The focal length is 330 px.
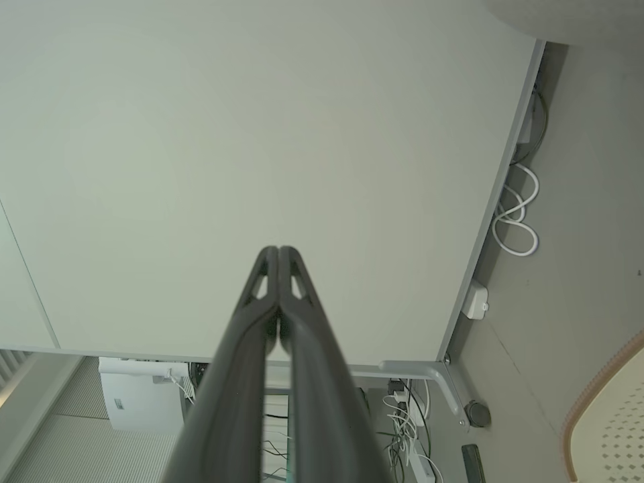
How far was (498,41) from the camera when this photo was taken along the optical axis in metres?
0.631

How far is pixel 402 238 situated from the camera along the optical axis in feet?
2.694

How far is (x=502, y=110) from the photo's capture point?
2.274 ft

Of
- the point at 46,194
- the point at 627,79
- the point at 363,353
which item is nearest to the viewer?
the point at 627,79

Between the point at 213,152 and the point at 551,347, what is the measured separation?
802mm

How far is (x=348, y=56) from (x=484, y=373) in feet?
2.834

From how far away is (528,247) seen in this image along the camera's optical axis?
0.779m

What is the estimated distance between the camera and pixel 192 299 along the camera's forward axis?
875mm

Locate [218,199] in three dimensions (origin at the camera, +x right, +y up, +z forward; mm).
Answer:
(-240, 97, 738)

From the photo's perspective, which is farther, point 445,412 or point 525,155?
point 445,412

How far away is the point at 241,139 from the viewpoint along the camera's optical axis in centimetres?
67.6

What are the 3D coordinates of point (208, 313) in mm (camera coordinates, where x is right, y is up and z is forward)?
(-321, -205, 903)

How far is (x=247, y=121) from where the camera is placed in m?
0.660

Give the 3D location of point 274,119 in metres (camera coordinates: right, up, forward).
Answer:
(-0.098, 0.249, 0.663)

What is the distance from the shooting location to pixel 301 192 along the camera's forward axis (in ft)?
2.440

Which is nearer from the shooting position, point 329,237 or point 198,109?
point 198,109

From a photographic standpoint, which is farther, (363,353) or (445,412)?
(445,412)

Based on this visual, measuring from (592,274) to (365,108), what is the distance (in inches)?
19.85

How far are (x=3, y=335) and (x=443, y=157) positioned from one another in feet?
4.441

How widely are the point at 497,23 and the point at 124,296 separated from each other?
1046 millimetres

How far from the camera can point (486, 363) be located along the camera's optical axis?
3.035 ft

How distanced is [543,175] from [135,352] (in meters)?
1.172

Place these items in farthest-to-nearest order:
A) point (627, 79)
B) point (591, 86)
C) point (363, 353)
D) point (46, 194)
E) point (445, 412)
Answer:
point (445, 412), point (363, 353), point (46, 194), point (591, 86), point (627, 79)
